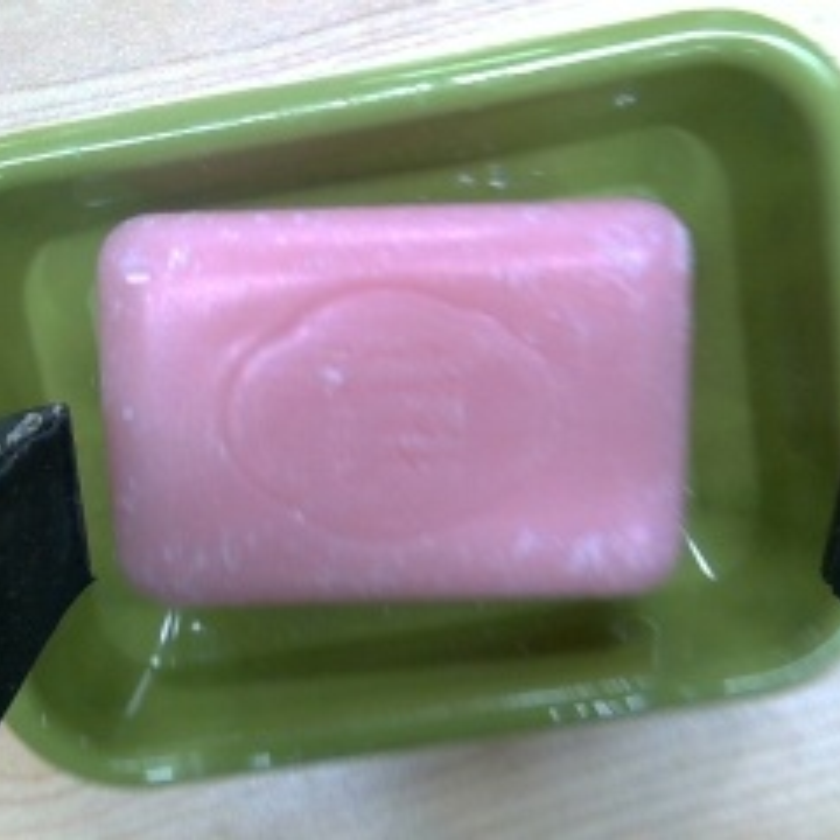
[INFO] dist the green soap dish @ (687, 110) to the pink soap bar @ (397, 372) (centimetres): 5.6
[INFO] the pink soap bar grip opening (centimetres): 4.9
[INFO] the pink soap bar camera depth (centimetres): 9.3
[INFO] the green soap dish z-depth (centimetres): 10.4
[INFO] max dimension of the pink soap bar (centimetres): 7.1
